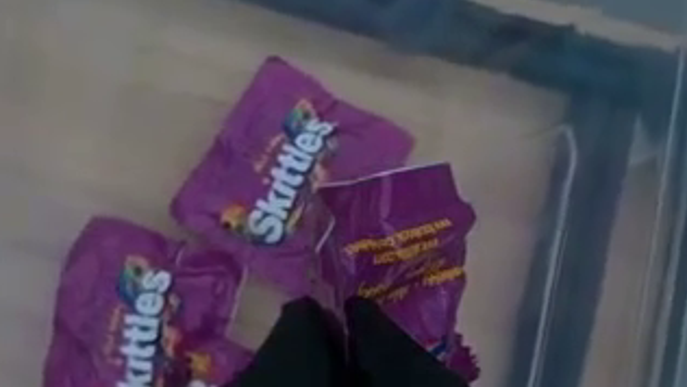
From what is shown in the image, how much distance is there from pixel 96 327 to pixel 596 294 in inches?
7.84

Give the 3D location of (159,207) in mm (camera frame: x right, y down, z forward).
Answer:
(-76, 6, 287)

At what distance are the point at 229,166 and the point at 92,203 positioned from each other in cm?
5.9

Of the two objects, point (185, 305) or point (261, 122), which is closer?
point (185, 305)

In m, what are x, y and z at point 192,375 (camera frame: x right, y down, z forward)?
(-0.057, 0.068, 0.261)

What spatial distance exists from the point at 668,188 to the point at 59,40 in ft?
0.86

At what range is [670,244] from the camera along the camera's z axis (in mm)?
313

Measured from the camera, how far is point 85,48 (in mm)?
293

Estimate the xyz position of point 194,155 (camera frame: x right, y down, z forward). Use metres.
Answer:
(-0.063, -0.016, 0.293)

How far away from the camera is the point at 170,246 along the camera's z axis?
0.897ft

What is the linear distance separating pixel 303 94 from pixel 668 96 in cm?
14.8

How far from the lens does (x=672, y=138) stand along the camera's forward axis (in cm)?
30.6

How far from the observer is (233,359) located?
267 millimetres

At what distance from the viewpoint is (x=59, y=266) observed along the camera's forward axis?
0.28 metres

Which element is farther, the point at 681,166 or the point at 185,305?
the point at 681,166

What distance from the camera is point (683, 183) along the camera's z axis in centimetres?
30.7

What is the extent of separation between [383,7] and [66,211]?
6.22 inches

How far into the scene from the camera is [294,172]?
28.6cm

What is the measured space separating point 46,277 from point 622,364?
23.9cm

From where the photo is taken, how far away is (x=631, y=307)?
1.030 ft

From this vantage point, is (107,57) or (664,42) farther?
(664,42)

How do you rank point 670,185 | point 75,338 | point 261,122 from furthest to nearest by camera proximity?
1. point 670,185
2. point 261,122
3. point 75,338

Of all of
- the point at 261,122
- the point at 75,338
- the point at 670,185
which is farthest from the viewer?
the point at 670,185
